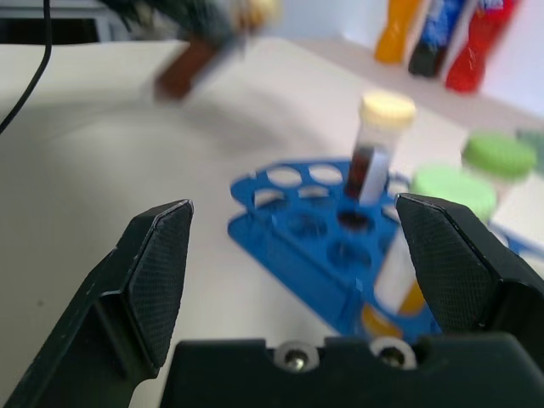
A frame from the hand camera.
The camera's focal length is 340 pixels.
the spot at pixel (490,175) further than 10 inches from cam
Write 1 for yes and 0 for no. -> 0
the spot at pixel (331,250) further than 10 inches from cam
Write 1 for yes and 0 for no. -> 0
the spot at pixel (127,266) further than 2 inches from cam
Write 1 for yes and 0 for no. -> 1
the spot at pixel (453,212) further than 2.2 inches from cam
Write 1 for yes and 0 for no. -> 1
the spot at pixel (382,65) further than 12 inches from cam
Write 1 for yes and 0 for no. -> 1
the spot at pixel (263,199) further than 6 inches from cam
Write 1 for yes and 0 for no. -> 1
